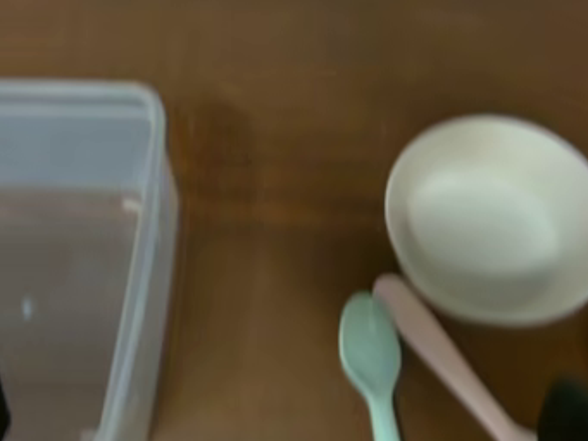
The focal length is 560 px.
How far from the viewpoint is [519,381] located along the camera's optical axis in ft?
1.024

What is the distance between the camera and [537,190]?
1.141 ft

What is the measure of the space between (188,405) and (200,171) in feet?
0.489

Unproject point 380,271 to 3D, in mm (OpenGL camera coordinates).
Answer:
(51, -30, -340)

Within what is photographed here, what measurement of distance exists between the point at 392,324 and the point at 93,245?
0.190 m

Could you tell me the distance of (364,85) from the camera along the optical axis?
396mm

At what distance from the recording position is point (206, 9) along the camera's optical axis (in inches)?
16.89

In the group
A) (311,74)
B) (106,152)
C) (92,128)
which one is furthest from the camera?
(311,74)

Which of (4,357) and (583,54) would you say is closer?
(4,357)

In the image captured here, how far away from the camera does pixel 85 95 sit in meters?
0.285

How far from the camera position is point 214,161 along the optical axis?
14.72 inches

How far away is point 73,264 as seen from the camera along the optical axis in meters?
0.345

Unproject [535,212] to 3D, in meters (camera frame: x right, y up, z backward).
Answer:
(0.147, 0.005, -0.350)

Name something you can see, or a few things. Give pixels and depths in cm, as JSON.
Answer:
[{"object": "green spoon", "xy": [373, 391], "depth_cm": 30.7}, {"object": "pink spoon", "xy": [461, 391], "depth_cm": 30.9}]

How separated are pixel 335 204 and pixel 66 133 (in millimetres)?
167

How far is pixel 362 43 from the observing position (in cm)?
41.1

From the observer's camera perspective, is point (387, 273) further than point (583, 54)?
No

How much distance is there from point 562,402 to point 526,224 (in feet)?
0.914
